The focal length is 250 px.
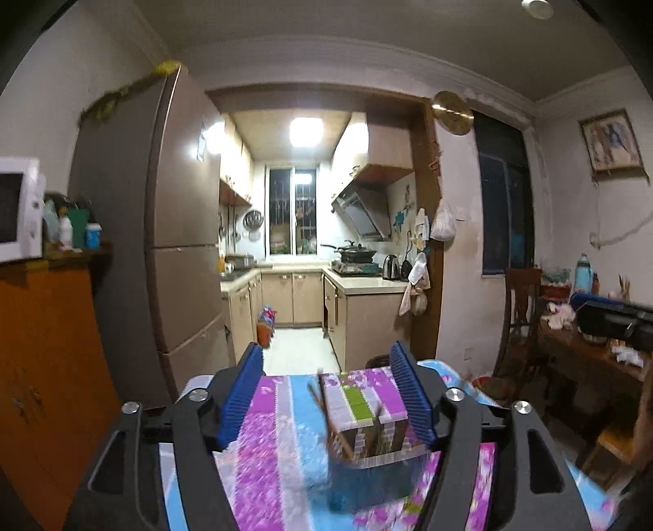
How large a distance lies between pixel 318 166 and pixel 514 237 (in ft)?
9.337

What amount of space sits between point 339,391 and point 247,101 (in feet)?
5.727

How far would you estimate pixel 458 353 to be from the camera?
1598mm

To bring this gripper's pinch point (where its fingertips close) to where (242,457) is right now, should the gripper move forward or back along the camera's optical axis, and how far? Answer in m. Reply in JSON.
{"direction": "forward", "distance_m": 0.232}

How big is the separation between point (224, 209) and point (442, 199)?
2750 mm

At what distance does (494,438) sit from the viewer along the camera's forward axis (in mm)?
61

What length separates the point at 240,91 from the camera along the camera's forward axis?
3.970 feet

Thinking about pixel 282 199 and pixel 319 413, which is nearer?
pixel 319 413

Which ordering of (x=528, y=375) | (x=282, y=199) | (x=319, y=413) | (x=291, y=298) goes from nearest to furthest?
(x=319, y=413) → (x=528, y=375) → (x=291, y=298) → (x=282, y=199)

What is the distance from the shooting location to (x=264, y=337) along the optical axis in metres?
2.654

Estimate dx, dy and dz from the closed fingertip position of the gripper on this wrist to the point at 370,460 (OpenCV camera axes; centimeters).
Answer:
(5.3, 17.4, 10.1)

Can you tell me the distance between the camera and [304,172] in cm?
354.9

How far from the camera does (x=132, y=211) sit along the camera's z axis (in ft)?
2.100

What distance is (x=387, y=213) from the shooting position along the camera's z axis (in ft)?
7.652

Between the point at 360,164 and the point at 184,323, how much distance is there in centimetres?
166.1

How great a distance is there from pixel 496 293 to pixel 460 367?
2.053ft

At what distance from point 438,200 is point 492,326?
1.073 m

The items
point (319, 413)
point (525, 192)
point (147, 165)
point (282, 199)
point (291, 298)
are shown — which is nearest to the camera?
point (319, 413)

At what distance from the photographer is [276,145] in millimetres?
2801

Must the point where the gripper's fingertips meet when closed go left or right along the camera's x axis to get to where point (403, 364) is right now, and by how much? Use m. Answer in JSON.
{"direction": "right", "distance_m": 0.034}

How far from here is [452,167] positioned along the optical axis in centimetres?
141.3

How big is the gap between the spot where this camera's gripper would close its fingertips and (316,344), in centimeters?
272.0

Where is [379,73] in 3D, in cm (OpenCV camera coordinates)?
(37.4, -140.3, 127.7)

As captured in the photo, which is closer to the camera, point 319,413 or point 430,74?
point 319,413

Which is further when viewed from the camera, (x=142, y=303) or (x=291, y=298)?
(x=291, y=298)

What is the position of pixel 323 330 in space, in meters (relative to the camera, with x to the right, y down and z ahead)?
(-0.024, 0.657, 3.136)

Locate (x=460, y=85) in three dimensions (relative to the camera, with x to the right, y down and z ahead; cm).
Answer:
(107.4, -152.5, 133.9)
